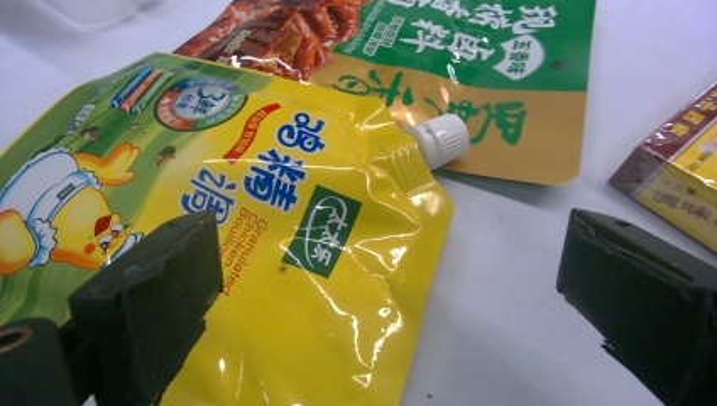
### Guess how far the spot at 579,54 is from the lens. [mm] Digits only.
191

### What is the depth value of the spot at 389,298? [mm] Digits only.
130

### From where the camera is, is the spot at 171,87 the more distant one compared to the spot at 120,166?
yes

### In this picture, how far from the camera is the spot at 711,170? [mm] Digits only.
136

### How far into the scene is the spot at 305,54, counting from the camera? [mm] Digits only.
210

